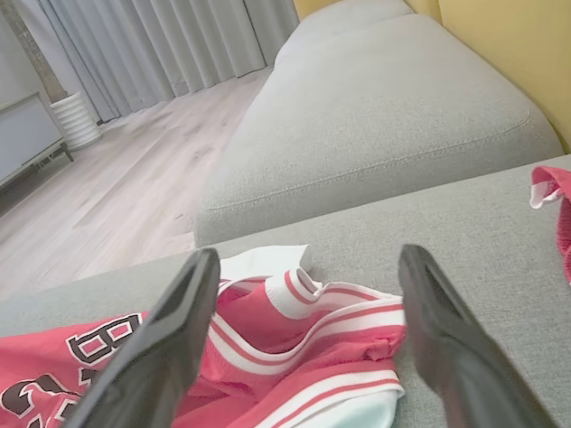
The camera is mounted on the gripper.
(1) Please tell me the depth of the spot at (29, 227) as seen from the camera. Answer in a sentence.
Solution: The camera is 7.0 ft from the spot at (29, 227).
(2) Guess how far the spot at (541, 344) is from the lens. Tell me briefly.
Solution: Looks like 0.8 ft.
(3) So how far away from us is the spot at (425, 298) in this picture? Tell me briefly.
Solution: Depth: 0.3 ft.
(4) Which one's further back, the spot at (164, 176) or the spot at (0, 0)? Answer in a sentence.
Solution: That would be the spot at (0, 0).
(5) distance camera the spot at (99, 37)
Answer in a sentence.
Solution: The spot at (99, 37) sits about 12.5 ft away.
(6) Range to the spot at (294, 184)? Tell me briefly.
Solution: About 2.2 ft.
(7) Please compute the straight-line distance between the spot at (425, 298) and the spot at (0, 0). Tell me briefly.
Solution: Approximately 12.5 ft.
